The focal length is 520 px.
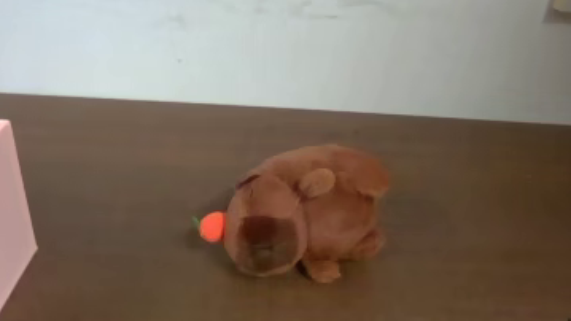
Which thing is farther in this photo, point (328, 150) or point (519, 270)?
point (519, 270)

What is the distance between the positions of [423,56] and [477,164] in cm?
15.9

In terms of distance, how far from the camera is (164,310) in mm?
330

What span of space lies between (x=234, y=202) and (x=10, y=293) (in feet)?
0.513

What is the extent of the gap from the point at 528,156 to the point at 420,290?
0.281 meters

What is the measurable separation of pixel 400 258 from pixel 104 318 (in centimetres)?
21.5

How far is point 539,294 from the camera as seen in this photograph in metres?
0.371

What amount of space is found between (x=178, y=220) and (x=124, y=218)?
0.043 metres

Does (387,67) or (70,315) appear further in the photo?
(387,67)

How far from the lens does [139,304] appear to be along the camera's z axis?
332mm

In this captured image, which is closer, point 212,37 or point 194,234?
point 194,234

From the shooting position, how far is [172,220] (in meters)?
0.414

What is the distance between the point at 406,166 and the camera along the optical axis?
1.724 feet

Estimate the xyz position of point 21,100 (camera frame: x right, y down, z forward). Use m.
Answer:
(-0.306, -0.069, 0.593)

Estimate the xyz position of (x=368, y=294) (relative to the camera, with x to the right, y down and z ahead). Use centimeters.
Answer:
(5.7, 9.3, 35.6)

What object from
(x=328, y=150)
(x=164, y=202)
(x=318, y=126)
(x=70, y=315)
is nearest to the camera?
(x=70, y=315)

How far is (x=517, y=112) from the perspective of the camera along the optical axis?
665mm

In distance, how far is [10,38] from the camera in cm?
59.3

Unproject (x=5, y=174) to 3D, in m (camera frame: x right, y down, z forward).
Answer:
(-0.175, 0.009, 0.320)

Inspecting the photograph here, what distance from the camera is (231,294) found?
0.346 metres

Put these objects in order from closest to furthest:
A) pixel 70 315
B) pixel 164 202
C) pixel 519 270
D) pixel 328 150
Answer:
1. pixel 70 315
2. pixel 328 150
3. pixel 519 270
4. pixel 164 202

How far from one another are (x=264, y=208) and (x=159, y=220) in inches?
4.68

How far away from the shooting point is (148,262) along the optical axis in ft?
1.201
